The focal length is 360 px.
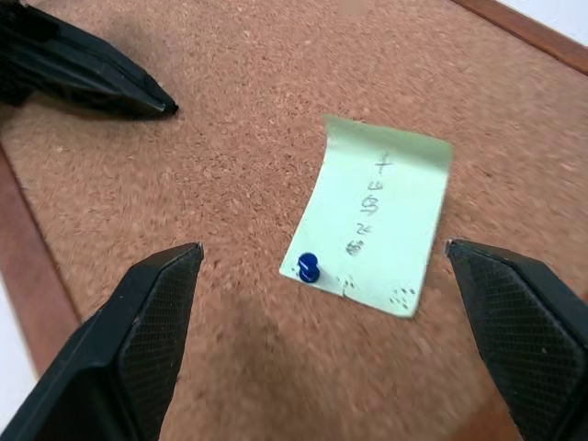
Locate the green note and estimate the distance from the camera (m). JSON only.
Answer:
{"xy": [376, 214], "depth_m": 0.149}

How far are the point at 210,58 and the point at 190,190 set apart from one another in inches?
3.50

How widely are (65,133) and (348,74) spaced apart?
14.6 centimetres

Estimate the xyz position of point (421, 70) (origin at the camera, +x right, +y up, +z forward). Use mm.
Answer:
(71, 81, 193)

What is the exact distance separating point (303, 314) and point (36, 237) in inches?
4.44

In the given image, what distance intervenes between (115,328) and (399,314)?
9.6cm

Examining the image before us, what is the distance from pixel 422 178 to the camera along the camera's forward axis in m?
0.157

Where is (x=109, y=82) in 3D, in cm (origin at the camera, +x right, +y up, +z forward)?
(-8.0, 6.2, 16.0)

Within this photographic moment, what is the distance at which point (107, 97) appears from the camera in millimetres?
164

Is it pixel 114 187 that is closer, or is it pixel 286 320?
pixel 286 320

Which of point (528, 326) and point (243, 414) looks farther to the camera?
point (243, 414)

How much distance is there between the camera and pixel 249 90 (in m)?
0.187

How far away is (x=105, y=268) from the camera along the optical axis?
0.139 m

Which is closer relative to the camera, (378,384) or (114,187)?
(378,384)

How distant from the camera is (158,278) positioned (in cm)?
7.5

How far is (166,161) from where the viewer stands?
165 millimetres

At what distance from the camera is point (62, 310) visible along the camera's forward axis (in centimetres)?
13.1

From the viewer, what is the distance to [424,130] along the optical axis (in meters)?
0.172
